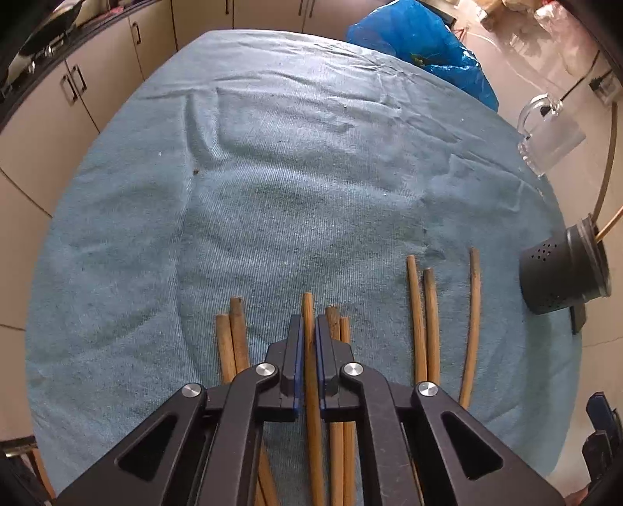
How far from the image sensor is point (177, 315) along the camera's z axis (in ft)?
0.385

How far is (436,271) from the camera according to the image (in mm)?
156

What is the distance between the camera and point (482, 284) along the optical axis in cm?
16.2

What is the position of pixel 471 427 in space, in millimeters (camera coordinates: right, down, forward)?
(47, 48, 44)

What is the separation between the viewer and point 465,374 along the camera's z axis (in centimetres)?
13.3

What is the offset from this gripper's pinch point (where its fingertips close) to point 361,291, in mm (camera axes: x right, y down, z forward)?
(32, -16, 11)

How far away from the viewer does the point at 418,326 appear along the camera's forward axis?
137 mm

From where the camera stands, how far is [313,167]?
0.539ft

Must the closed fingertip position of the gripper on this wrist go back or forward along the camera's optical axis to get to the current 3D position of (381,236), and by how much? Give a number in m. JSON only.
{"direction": "forward", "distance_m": 0.025}

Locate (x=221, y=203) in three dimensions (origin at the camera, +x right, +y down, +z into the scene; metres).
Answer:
(-0.056, -0.037, 0.143)

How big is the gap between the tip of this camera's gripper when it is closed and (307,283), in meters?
0.023

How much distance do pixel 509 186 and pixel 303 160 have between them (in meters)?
0.272

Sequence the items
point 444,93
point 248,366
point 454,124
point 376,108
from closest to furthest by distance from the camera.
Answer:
point 248,366 → point 376,108 → point 454,124 → point 444,93

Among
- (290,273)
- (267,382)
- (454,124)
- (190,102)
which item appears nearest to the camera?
(267,382)

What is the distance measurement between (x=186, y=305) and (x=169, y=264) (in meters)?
0.027

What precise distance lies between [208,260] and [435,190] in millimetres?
185

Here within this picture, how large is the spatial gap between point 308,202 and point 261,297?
0.068m

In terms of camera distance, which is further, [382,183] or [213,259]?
[382,183]

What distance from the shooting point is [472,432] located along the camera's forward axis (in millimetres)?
42

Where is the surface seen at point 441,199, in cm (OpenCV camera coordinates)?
(11.4, -5.3, 18.0)

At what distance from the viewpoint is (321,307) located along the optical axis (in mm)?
134

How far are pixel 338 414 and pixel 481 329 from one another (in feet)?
0.499

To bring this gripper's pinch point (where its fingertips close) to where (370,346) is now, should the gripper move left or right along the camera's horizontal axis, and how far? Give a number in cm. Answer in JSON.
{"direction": "right", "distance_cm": 3.6}

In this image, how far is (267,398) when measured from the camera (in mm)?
69

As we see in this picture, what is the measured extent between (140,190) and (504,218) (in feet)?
1.118

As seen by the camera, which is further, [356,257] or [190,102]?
[190,102]

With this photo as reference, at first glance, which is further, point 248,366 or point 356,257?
point 356,257
